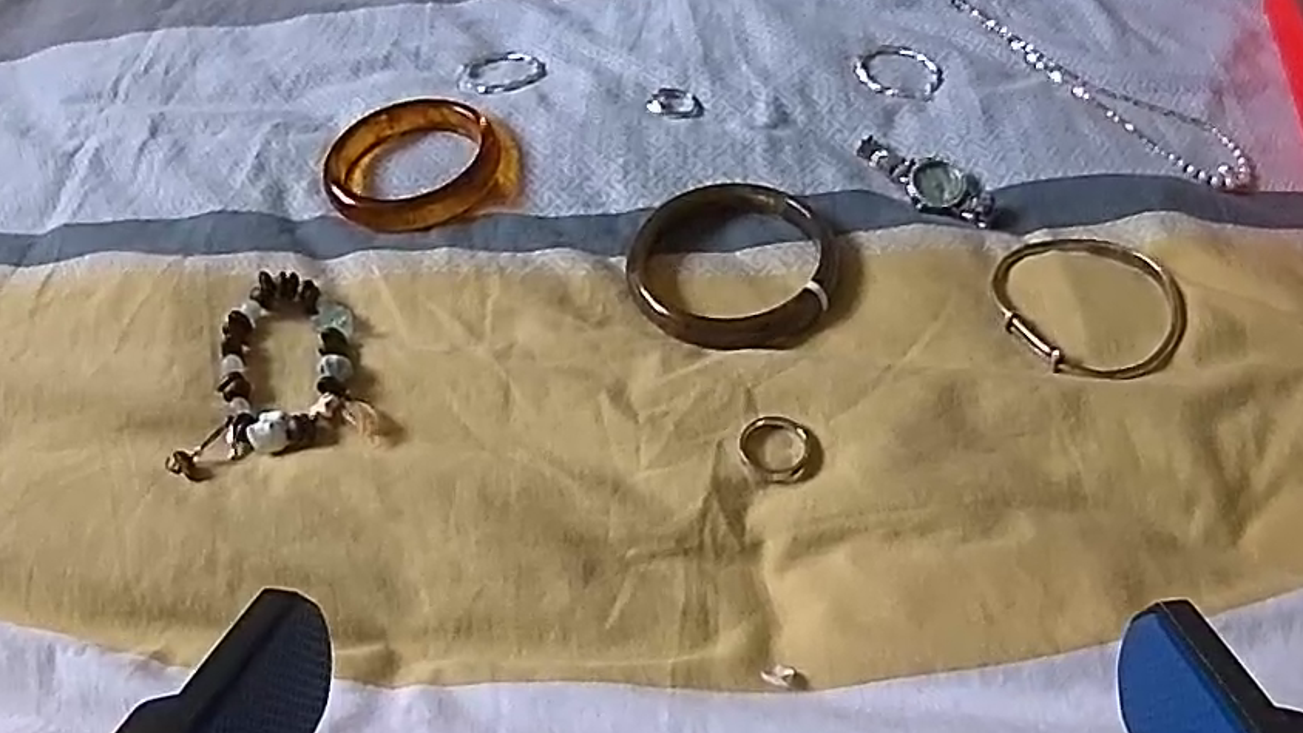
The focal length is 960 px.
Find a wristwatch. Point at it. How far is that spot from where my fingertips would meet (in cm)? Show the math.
Where the fingertips would meet: pixel (721, 577), depth: about 13.1 cm
Wristwatch: pixel (936, 187), depth: about 36.6 cm
Forward = object depth - fingertip depth = 36.6 - 13.1 = 23.5 cm
Right of the fingertips: about 8.4 cm
Down from the fingertips: about -9.0 cm
Straight-line distance = sqrt(forward^2 + right^2 + down^2) = sqrt(23.5^2 + 8.4^2 + (-9.0)^2) = 26.5 cm
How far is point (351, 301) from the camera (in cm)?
33.3
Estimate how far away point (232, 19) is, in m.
0.49
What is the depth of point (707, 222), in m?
0.36
